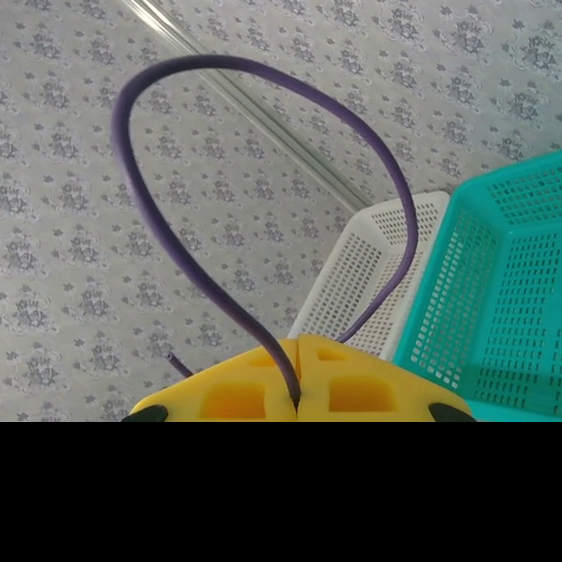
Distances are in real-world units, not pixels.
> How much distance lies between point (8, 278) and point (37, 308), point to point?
Approx. 5.9 cm.
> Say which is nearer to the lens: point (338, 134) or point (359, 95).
Point (359, 95).
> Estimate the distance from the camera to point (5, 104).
Approx. 66.4 cm.
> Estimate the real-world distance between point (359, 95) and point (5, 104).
Approx. 56.8 cm.
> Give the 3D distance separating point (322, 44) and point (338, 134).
Approx. 20.4 cm.
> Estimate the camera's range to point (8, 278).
Approx. 63.1 cm.
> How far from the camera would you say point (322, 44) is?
Approx. 66.0 cm.
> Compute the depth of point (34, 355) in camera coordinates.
Approx. 63.1 cm.
